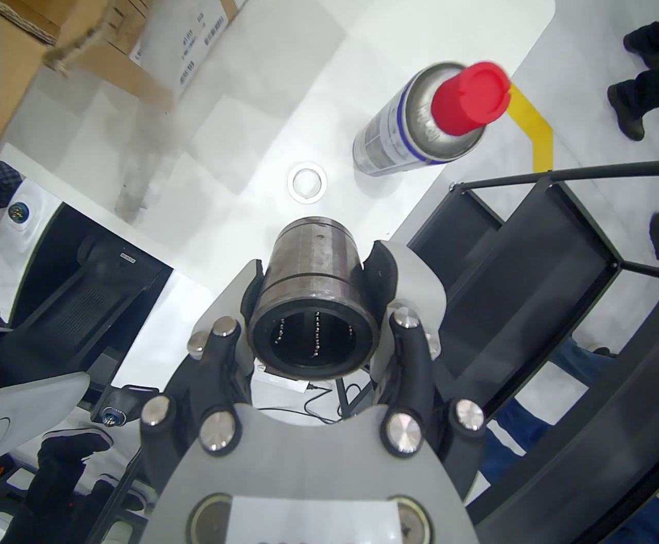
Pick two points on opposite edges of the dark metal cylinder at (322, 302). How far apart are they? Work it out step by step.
Real span ≈ 4.7 cm
Opposite edges: (262, 283), (376, 320)
Span in the image = sqrt((376 - 262)^2 + (320 - 283)^2) = 120 px
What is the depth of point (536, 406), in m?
1.25
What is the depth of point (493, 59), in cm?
27.8
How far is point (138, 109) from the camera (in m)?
0.27
